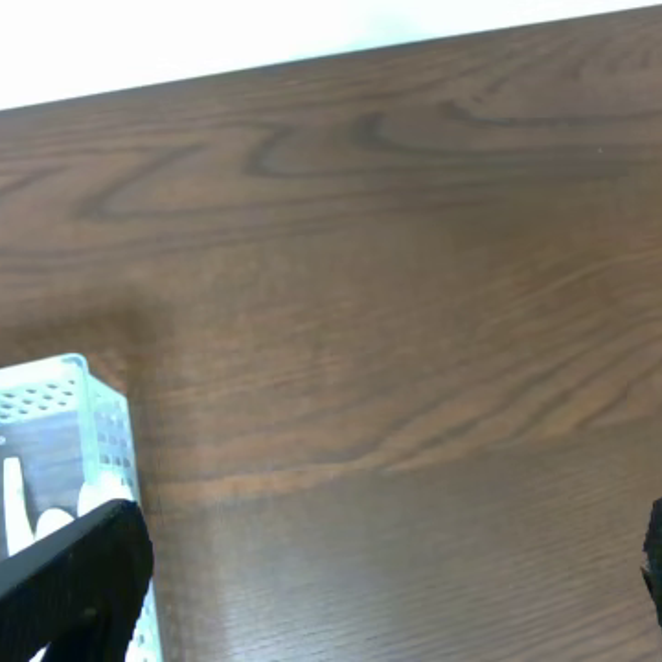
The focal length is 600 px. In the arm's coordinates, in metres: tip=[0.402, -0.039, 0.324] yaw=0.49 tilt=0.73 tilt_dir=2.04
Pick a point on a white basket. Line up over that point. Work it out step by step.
White basket: pixel (34, 412)
Where the gripper would land: (378, 522)
Offset right in the image ≈ -0.242 m
Offset up in the image ≈ 0.070 m
Image right, in the arm's axes = (cos(yaw), sin(yaw)) = (cos(0.49), sin(0.49)) = (0.882, 0.471)
Image up, in the arm's axes = (-sin(yaw), cos(yaw)) = (-0.471, 0.882)
Move = offset right · image right + offset up · image up = -0.242 · (0.882, 0.471) + 0.070 · (-0.471, 0.882) = (-0.246, -0.052) m
Target = tip + move = (0.402, -0.039) + (-0.246, -0.052) = (0.156, -0.091) m
Length of the move = √((-0.246)² + (-0.052)²) = 0.251 m
Already lined up (within 0.02 m)? 0.251 ≥ 0.02, so no
